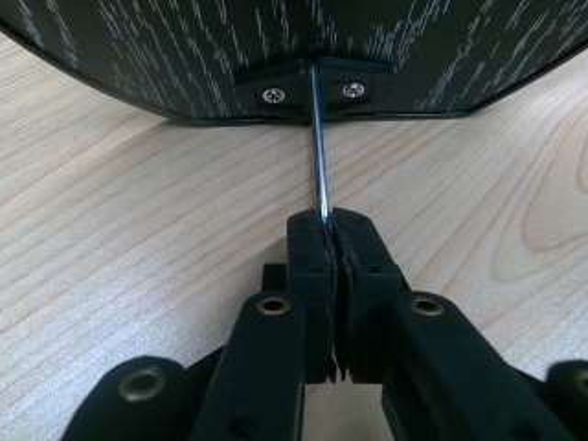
How much distance lies between the thin metal stem @ x=318, y=146 and the spot at pixel x=327, y=37, point to point? A rough figure will do.
3 centimetres or so.
How much distance lies between the spot at pixel x=206, y=373 and the spot at pixel x=32, y=208, point to point? A rough figure will do.
10 centimetres or so.
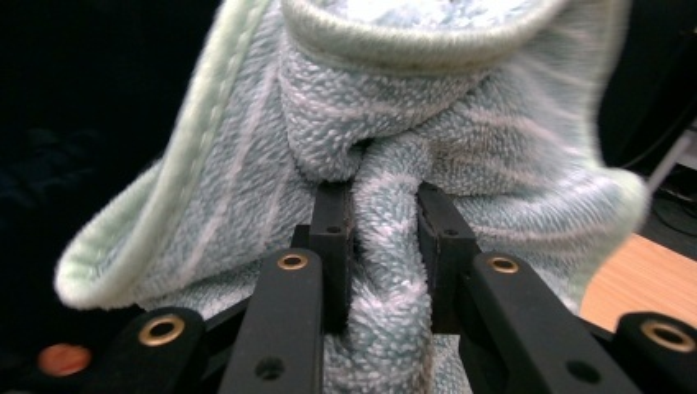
How much distance lies between the spot at pixel x=369, y=233 and the spot at pixel x=403, y=339, point to point? A rough figure will do.
3 centimetres or so.
How much distance lies between the towel @ x=411, y=123 and the spot at pixel x=341, y=230, point to point? A rough figure will do.
4 centimetres or so.
